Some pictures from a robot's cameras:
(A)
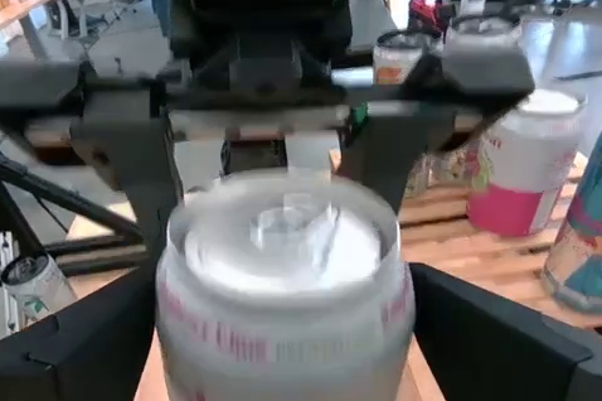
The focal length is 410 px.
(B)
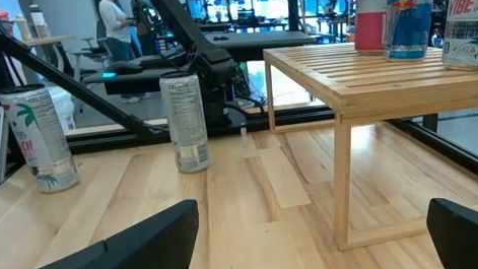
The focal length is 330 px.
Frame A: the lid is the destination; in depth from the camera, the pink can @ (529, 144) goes closer
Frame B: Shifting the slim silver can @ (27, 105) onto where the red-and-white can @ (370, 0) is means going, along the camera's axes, 18.4 inches right, 5.6 inches up and 0.1 inches forward.
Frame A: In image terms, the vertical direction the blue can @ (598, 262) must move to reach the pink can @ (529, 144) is up.
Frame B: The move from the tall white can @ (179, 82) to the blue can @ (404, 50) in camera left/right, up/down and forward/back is 11.9 inches right, 1.0 inches up and 2.9 inches back.
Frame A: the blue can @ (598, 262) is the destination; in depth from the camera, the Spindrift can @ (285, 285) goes farther
